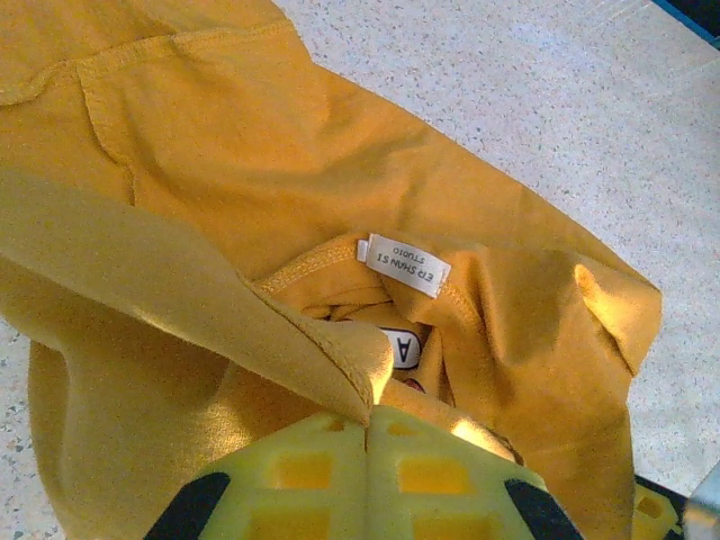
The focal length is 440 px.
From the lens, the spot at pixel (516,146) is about 36 cm away.
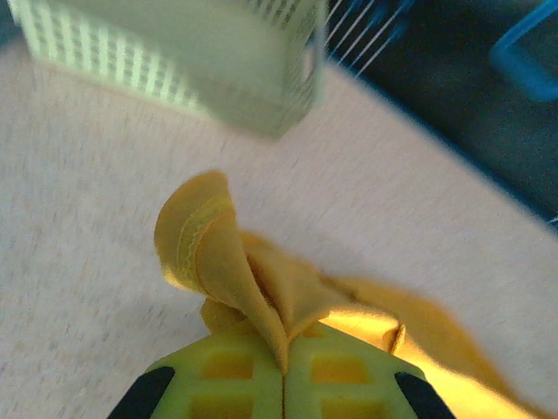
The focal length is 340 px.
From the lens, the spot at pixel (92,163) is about 32 cm away.
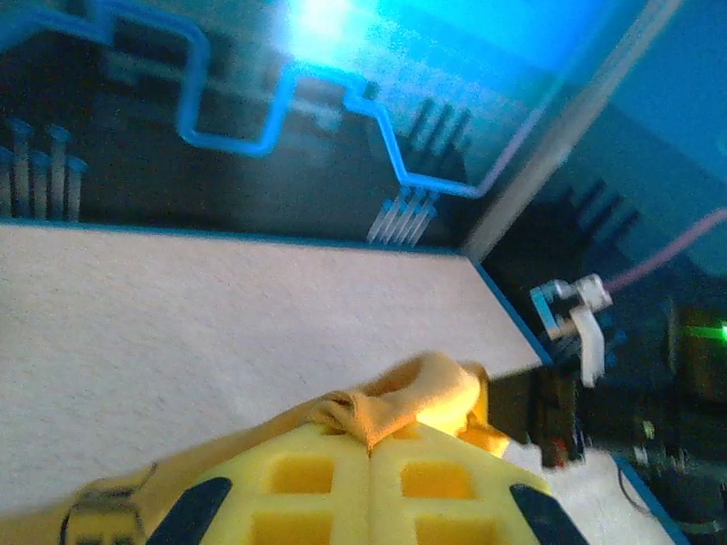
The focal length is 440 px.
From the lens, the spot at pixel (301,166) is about 70 cm away.
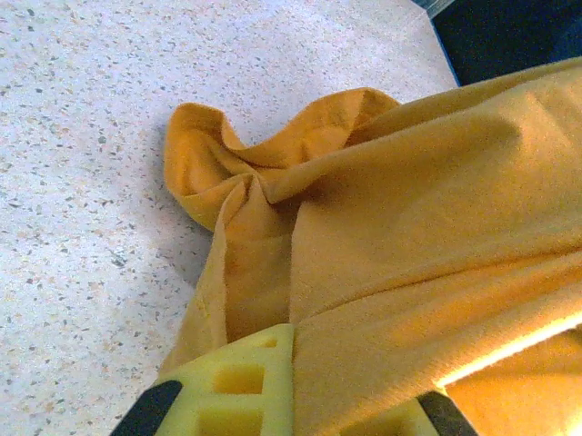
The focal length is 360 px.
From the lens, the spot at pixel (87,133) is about 20 cm away.
